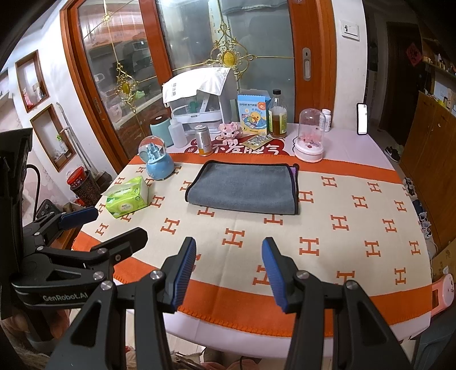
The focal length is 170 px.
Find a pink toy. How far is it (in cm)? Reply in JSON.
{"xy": [230, 131], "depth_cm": 64.2}
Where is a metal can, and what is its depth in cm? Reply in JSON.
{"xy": [201, 131], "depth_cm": 57.5}
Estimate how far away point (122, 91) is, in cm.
84.0
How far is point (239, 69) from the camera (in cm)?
65.2
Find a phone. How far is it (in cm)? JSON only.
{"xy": [361, 108], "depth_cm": 56.5}
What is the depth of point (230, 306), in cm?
28.7
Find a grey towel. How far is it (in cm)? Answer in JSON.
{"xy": [247, 188], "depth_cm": 48.1}
